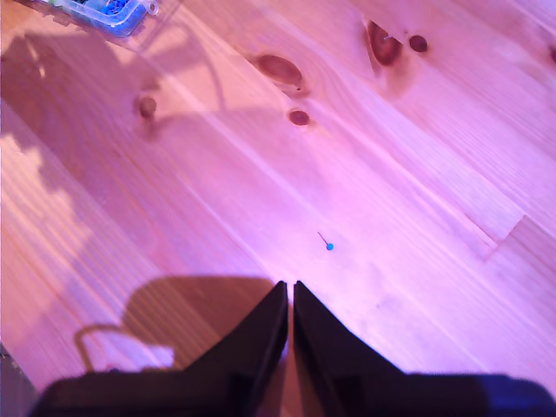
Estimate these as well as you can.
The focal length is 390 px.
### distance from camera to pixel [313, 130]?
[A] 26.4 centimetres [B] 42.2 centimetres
A

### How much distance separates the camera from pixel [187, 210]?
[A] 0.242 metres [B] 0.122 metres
A

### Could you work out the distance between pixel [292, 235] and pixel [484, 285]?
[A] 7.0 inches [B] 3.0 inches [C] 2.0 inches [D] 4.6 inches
D

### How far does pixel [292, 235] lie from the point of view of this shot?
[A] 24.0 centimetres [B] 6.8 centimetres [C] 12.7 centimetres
A

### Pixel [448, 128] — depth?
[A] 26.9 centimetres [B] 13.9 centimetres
A

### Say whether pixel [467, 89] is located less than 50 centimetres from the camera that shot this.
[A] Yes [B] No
A

